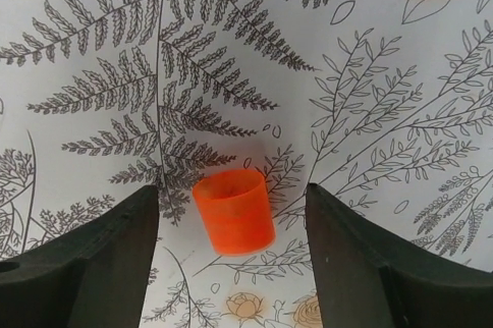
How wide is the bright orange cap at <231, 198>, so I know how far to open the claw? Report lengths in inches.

about 1.0 inches

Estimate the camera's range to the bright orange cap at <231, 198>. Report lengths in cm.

about 14.1 centimeters

